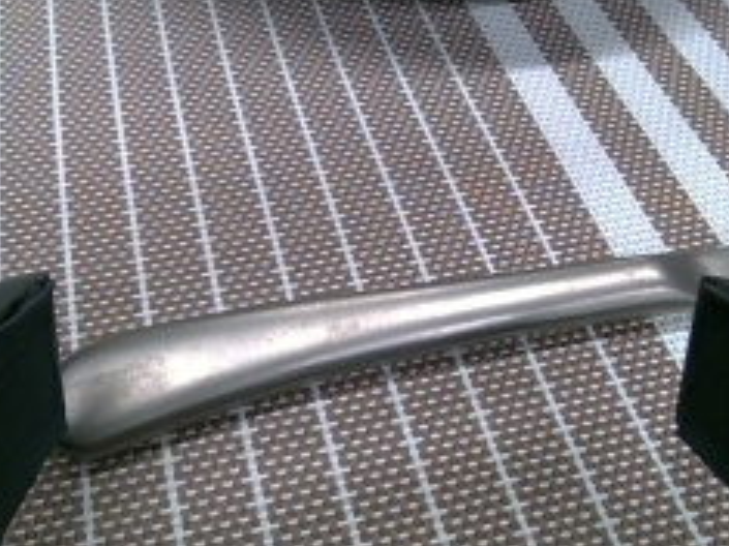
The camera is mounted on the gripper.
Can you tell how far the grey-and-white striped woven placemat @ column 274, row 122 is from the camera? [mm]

143 mm.

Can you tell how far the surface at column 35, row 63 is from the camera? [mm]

145 mm.

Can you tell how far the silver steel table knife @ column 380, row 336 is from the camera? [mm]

114 mm.

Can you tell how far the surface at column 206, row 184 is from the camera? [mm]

133 mm.

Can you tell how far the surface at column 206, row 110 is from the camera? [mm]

143 mm.

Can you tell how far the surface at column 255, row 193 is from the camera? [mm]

133 mm.

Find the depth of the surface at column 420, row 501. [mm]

105 mm.

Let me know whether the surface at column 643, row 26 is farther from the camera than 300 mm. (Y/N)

N.

